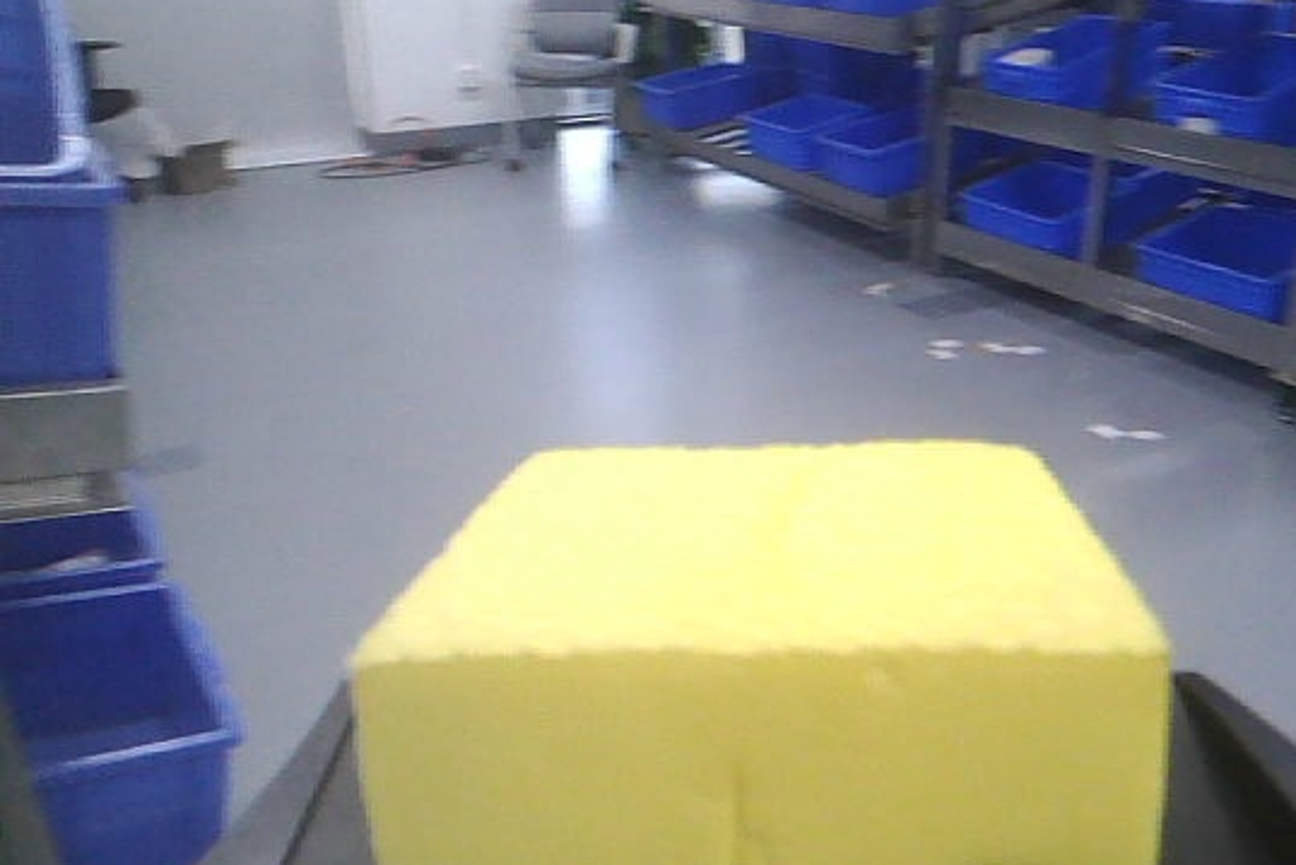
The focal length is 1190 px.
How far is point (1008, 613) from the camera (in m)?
0.079
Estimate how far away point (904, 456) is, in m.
0.104
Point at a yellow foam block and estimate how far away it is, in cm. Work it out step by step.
Location: (764, 695)
Edge pixels: (360, 746), (1167, 746)
Apparent size = 1167 - 360 = 807 px
Actual size ≈ 5.3 cm
Depth = focal length · actual size / apparent size = 1190 · 5.3 / 807 = 7.8 cm
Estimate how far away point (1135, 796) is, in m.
0.080
